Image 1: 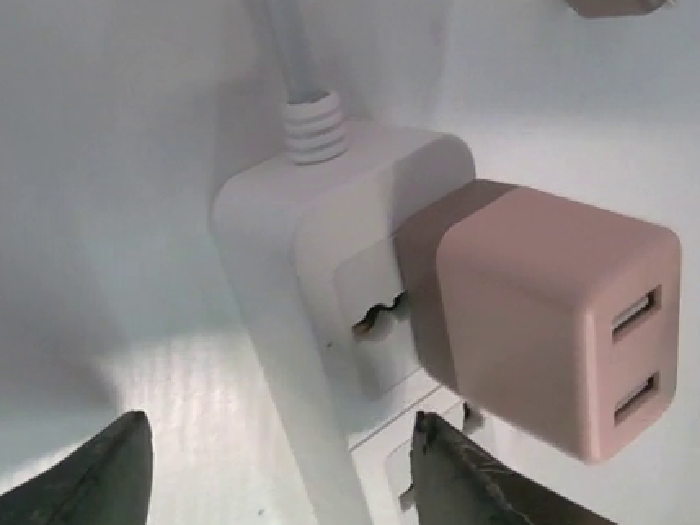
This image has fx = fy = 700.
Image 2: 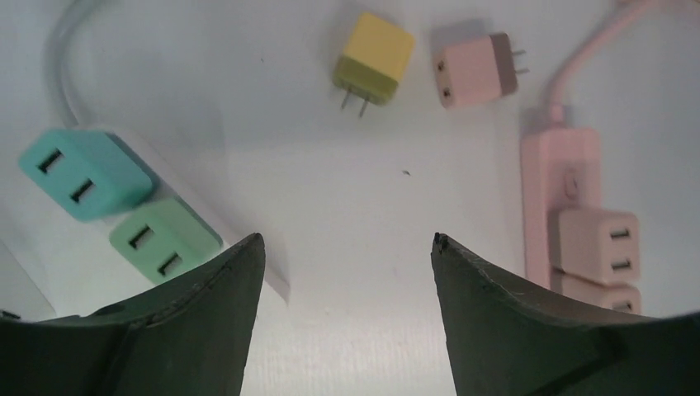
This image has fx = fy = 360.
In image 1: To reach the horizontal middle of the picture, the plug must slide left.
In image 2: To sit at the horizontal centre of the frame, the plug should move right.
